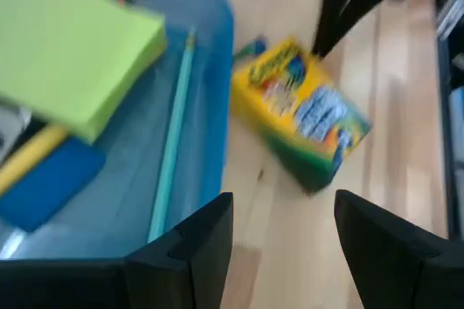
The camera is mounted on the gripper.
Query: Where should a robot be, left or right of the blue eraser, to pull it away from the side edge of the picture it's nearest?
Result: right
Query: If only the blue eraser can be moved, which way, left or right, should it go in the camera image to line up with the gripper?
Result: right
